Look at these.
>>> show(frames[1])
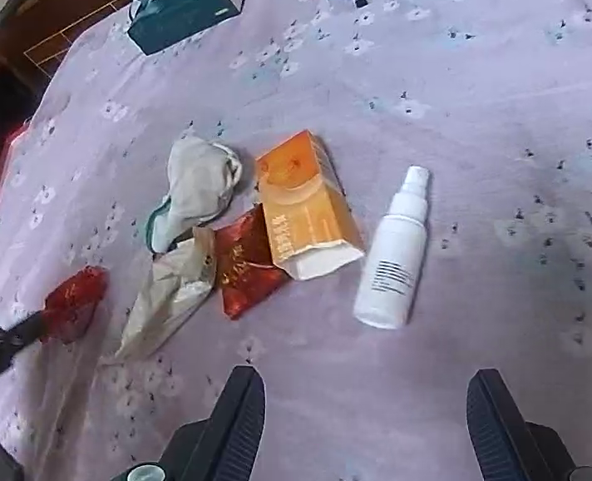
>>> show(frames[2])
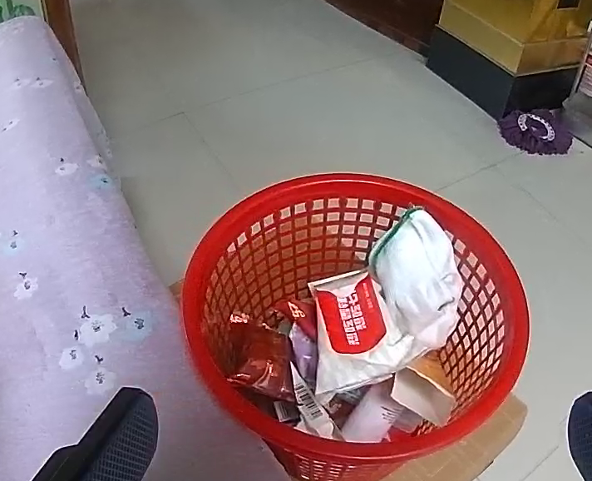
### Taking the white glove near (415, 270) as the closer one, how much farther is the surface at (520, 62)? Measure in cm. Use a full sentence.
From the viewpoint, the surface at (520, 62) is farther than the white glove near (415, 270) by approximately 133.2 cm.

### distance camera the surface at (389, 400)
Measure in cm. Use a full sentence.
The z-distance from the camera to the surface at (389, 400) is 33.9 cm.

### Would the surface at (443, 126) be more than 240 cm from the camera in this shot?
No

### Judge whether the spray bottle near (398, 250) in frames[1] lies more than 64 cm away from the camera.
No

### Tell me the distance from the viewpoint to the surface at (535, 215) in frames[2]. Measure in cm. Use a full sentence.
Seen from the camera, the surface at (535, 215) in frames[2] lies at a depth of 148.6 cm.

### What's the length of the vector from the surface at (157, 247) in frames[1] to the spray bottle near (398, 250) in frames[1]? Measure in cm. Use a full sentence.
As the crow flies, the surface at (157, 247) in frames[1] to the spray bottle near (398, 250) in frames[1] is 20.6 cm.

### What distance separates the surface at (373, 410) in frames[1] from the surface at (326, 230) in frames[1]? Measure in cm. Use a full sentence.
The direct distance between the surface at (373, 410) in frames[1] and the surface at (326, 230) in frames[1] works out to 11.1 cm.

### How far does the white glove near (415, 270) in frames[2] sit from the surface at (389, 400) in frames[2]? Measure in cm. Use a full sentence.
The vector from the surface at (389, 400) in frames[2] to the white glove near (415, 270) in frames[2] has a length of 9.3 cm.

